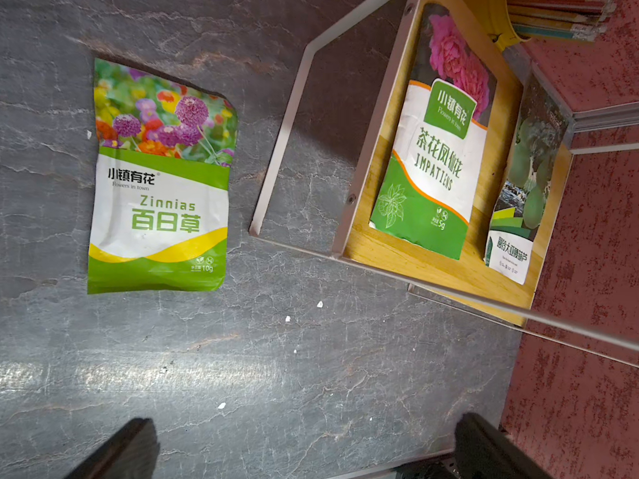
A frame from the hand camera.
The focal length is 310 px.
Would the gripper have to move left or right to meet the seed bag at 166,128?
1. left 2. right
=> 1
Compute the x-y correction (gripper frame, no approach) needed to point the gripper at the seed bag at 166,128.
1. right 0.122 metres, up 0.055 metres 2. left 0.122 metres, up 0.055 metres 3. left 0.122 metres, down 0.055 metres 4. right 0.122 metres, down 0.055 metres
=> 2
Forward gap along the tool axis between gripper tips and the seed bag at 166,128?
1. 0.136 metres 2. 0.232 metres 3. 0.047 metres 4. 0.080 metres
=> 2
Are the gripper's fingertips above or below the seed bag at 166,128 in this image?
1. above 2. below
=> 2
